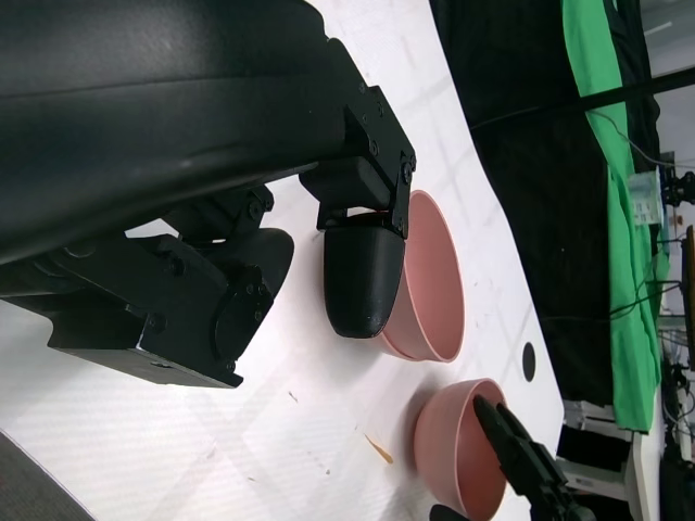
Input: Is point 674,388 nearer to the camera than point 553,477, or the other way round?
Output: point 553,477
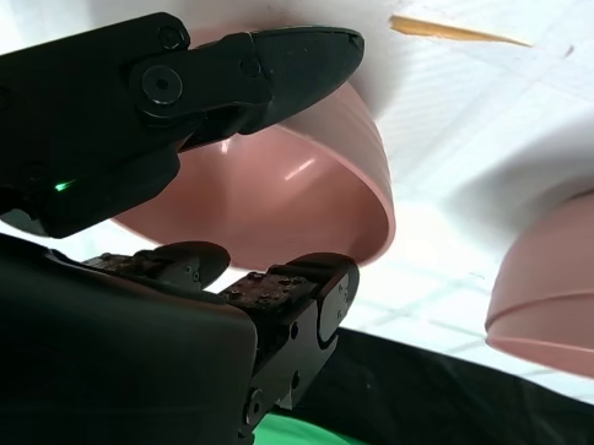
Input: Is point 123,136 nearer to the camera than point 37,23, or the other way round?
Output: point 123,136
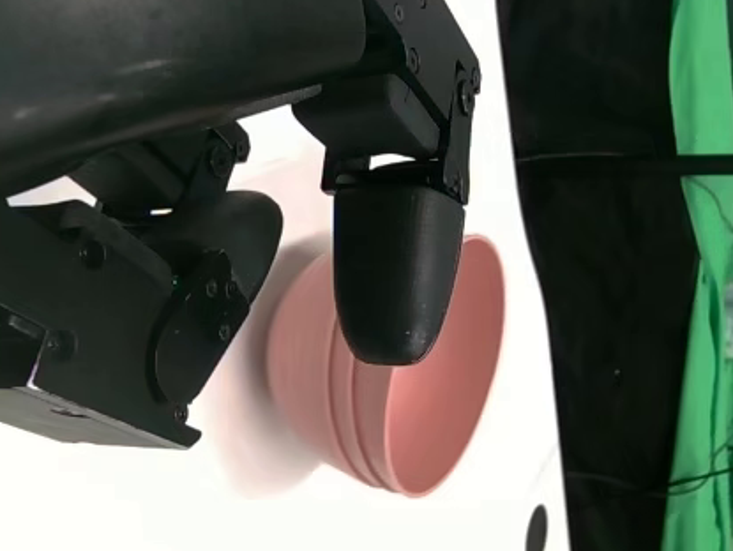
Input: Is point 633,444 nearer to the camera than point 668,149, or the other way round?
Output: point 668,149
